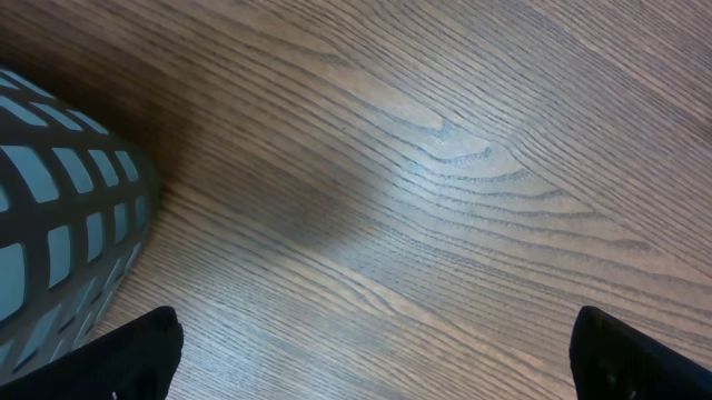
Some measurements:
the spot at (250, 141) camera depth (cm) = 23.6
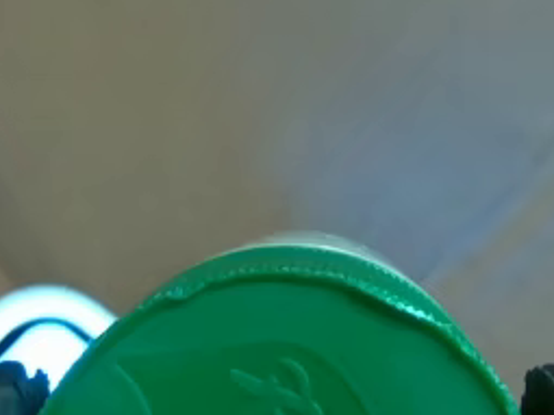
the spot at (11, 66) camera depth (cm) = 32.1
